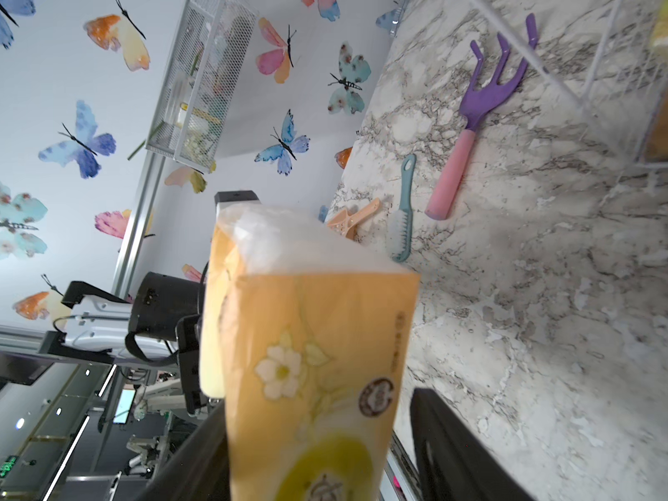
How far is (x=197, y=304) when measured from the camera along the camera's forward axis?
0.770ft

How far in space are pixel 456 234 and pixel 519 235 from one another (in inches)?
2.76

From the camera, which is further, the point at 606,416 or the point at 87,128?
the point at 87,128

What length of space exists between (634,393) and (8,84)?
911mm

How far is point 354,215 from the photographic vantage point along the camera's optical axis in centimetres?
50.5

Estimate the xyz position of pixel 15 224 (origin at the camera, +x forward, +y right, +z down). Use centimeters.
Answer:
(54.0, -64.8, -4.9)

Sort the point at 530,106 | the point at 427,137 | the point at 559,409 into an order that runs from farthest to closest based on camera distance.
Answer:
1. the point at 427,137
2. the point at 530,106
3. the point at 559,409

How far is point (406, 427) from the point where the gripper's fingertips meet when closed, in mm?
272

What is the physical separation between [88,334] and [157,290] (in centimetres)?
17.7

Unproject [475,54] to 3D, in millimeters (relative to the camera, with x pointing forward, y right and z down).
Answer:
(373, 184, -239)

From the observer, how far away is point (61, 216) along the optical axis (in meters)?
0.562

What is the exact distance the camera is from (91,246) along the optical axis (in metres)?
0.593

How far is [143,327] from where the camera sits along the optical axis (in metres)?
0.218

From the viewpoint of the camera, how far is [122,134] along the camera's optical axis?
56.0cm

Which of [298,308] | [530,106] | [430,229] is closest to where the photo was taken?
[298,308]

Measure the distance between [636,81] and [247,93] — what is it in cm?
61.9

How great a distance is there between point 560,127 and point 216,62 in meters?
0.470

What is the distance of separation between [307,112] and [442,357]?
58.5 cm

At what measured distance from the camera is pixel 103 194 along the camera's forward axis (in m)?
0.576

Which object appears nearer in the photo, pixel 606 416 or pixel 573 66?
pixel 606 416

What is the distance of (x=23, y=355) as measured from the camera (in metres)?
0.562

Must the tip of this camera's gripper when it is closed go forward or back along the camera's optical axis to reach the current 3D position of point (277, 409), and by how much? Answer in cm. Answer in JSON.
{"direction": "back", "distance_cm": 3.4}

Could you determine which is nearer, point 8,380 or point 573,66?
point 573,66

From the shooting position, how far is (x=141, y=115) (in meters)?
0.561

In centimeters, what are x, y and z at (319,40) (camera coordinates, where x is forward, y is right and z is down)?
(63.3, -3.4, -44.6)

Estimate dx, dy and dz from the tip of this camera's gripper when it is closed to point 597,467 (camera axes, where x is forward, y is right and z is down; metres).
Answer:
(0.087, 0.167, 0.076)

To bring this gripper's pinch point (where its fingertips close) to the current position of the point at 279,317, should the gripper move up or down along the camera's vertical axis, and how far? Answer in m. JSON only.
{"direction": "up", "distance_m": 0.037}
